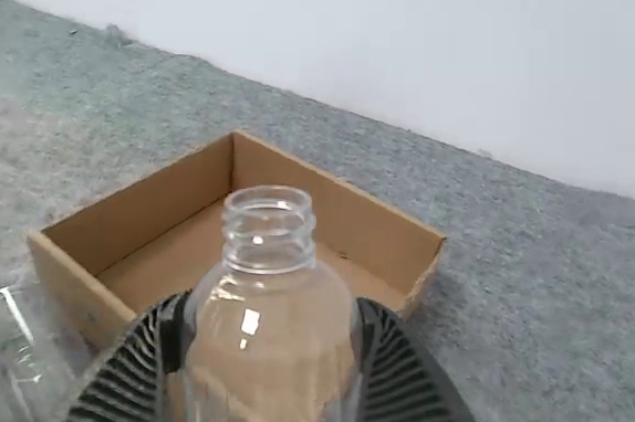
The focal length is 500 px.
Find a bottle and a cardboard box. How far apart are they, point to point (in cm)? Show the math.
Bottle: at (272, 334), depth ≈ 10.7 cm
Cardboard box: at (142, 245), depth ≈ 34.7 cm
Difference across the image ≈ 10.0 cm
Depth difference = 34.7 - 10.7 = 24.0 cm
Straight-line distance = sqrt(difference across the image^2 + depth difference^2) = sqrt(10.0^2 + 24.0^2) = 26.0 cm
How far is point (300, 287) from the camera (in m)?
0.11
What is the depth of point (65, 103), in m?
0.50
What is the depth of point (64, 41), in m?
0.59
